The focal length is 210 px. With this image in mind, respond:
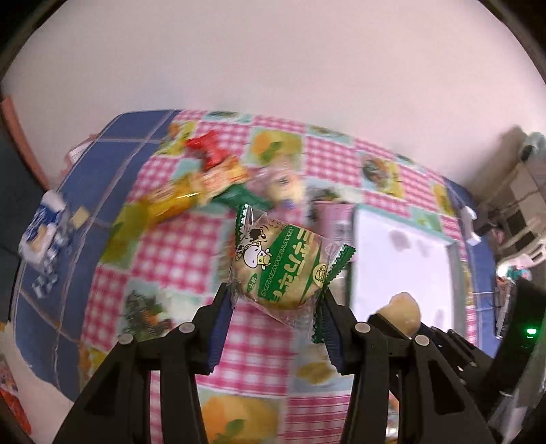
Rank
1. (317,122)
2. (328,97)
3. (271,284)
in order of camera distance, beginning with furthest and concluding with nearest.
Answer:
(317,122), (328,97), (271,284)

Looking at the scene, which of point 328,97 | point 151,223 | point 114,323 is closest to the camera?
point 114,323

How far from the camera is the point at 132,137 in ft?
1.28

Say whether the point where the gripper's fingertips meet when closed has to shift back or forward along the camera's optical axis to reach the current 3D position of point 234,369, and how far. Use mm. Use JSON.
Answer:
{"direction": "forward", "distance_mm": 92}

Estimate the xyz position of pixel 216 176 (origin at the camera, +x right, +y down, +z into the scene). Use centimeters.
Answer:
(-8.6, -9.0, 31.0)

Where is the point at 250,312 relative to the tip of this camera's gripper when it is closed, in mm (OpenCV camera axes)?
(-28, 67, 131)

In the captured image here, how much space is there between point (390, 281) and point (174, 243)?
34.9 cm

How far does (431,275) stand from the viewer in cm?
32.1

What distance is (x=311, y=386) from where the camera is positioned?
0.22m

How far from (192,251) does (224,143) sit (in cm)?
24.0

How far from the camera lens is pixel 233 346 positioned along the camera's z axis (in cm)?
23.7

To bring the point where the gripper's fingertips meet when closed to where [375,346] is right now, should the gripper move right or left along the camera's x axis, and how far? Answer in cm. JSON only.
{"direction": "right", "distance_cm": 3.9}

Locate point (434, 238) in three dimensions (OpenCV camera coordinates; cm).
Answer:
(35.2, 0.8, 35.4)

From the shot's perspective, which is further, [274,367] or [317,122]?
[317,122]

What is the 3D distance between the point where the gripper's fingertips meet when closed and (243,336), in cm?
15.3

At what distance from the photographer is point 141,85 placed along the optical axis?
37.4cm

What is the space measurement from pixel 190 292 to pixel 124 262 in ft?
0.39

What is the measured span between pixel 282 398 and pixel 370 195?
1.279 ft

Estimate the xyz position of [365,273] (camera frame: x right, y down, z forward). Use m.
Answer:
(0.148, 0.061, 0.306)

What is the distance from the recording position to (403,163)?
459mm

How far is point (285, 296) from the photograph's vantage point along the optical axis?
0.331 feet

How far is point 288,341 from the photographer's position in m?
0.25

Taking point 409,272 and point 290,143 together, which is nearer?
point 409,272

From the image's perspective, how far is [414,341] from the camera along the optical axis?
6.2cm

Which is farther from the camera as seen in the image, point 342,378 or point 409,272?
point 409,272

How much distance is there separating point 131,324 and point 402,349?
0.995 ft

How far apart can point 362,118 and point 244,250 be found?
48.4cm
